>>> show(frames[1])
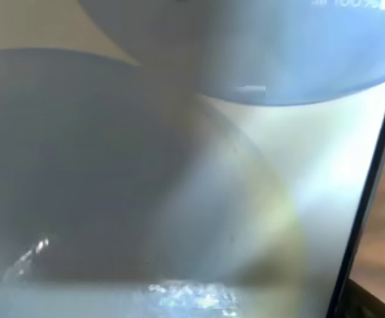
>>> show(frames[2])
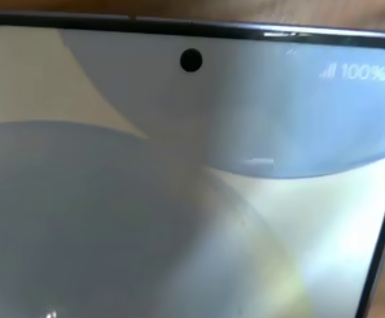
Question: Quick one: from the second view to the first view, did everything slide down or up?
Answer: Up.

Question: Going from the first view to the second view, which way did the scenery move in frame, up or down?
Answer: Down.

